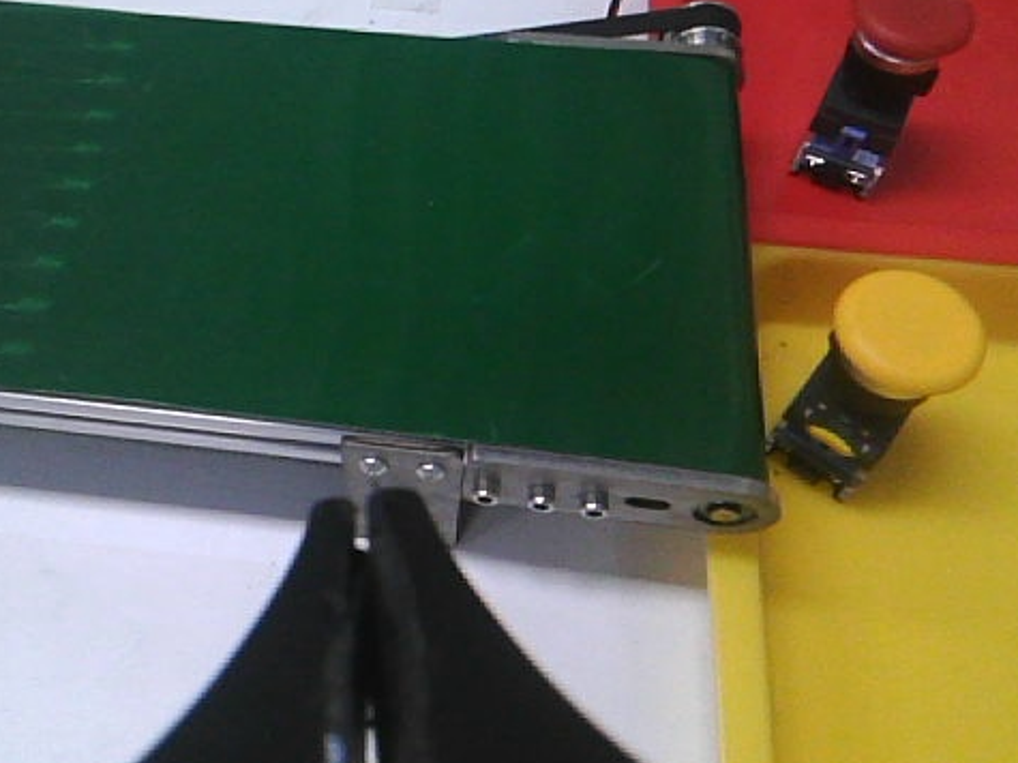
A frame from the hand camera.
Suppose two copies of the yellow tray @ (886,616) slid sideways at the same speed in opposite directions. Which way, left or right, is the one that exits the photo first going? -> right
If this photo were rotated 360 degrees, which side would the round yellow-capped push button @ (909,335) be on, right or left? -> right
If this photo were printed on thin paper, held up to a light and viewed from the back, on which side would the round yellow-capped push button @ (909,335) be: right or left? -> left
